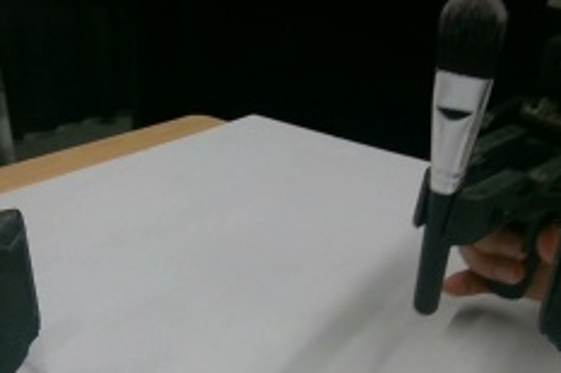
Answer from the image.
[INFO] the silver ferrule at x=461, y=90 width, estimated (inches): 0.6
